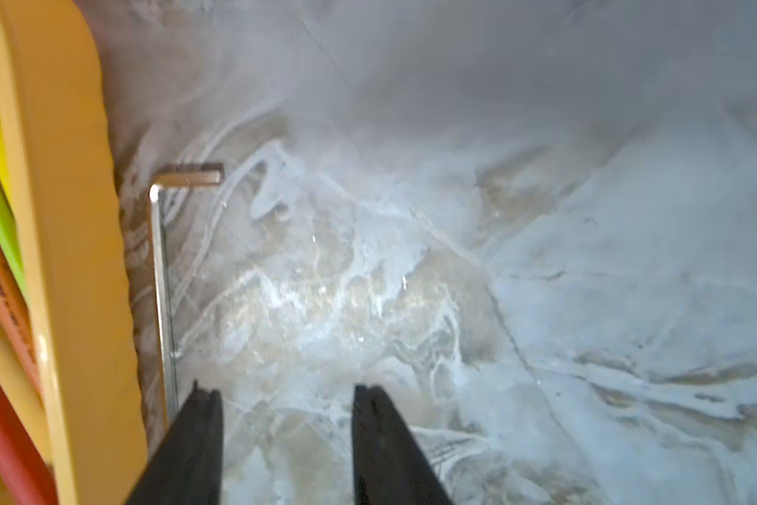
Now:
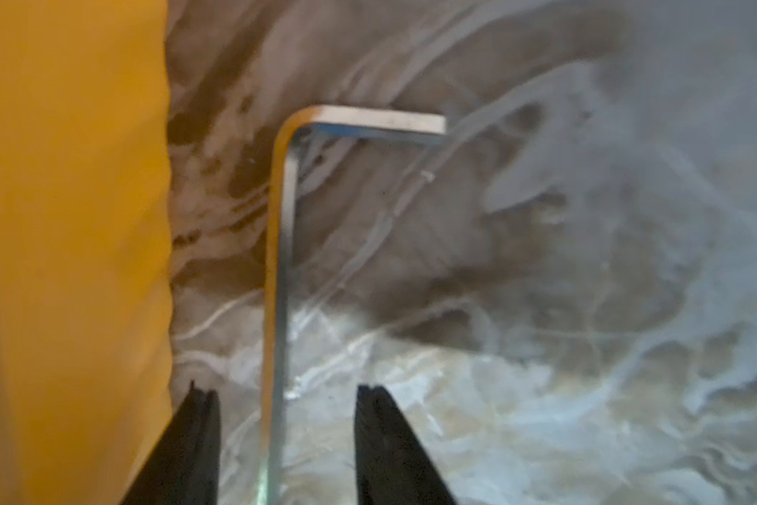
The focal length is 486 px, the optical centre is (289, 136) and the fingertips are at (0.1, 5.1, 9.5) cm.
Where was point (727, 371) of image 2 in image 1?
[385, 289]
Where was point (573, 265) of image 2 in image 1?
[300, 241]
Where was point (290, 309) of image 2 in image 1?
[169, 294]
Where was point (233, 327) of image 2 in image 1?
[140, 312]
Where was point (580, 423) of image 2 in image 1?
[330, 338]
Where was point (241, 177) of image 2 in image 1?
[135, 218]
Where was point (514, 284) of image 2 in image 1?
[276, 257]
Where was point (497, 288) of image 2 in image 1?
[269, 261]
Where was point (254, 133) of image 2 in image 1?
[139, 193]
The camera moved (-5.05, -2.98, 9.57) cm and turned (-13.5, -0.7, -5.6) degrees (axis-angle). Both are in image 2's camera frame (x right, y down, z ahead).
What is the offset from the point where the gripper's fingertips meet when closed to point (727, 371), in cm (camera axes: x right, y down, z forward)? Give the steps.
Match in image 1: (385, 289)
Lens distortion: small
With the camera's turn undone = (385, 289) rotated by (13.5, 0.7, 5.6) degrees = (377, 179)
Shift in x = 377 − 727 = -350 px
Pixels from centre = 377 − 289 = 88 px
Depth = (focal length × move right − pixels from centre × move ahead) ÷ shift = (486 × (-5.05) − 88 × 9.57) ÷ (-350) = (-2454.3 − 842.16) ÷ (-350) = -3296.46 ÷ (-350) = 9.4 cm
Right of the camera ≈ 8.5 cm
Down from the camera ≈ 4.3 cm
Offset = (right, down, depth) − fingertips = (8.5, 4.3, 9.4) − (0.1, 5.1, 9.5) = (8.4, -0.8, -0.1) cm
Between the fingers? no
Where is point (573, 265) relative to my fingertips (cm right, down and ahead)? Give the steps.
Match in image 1: (300, 241)
Lens distortion: small
With the camera's turn undone = (300, 241) rotated by (13.5, 0.7, 5.6) degrees = (301, 126)
Shift in x = 301 − 573 = -272 px
Pixels from centre = 301 − 289 = 12 px
Depth = (focal length × move right − pixels from centre × move ahead) ÷ shift = (486 × (-5.05) − 12 × 9.57) ÷ (-272) = (-2454.3 − 114.84) ÷ (-272) = -2569.14 ÷ (-272) = 9.4 cm
Right of the camera ≈ 5.5 cm
Down from the camera ≈ 2.3 cm
Offset = (right, down, depth) − fingertips = (5.5, 2.3, 9.4) − (0.1, 5.1, 9.5) = (5.4, -2.8, -0.1) cm
Between the fingers? no
